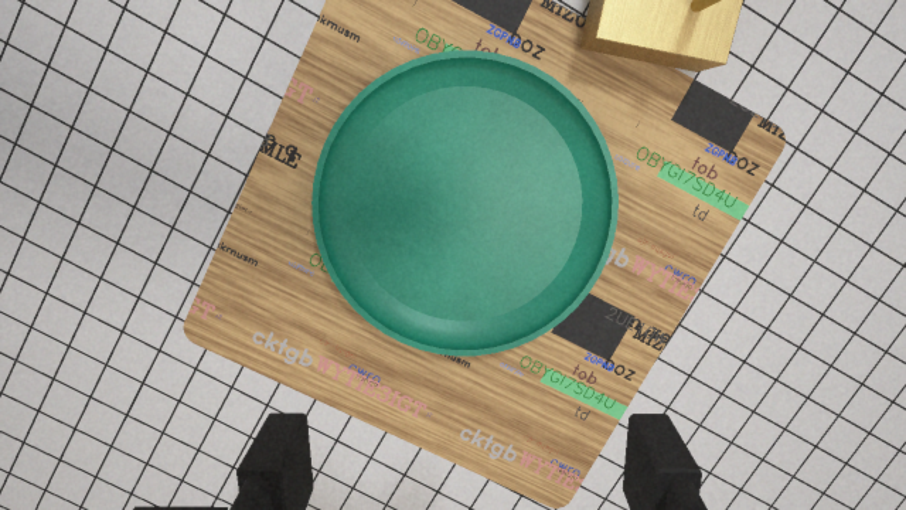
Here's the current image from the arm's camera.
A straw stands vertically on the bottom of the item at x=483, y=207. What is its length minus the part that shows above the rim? 15 millimeters.
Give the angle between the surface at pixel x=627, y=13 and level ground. 0°.
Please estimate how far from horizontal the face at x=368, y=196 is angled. 0°.
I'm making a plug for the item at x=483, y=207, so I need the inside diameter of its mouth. 180 millimeters.
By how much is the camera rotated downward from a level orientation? 79°.
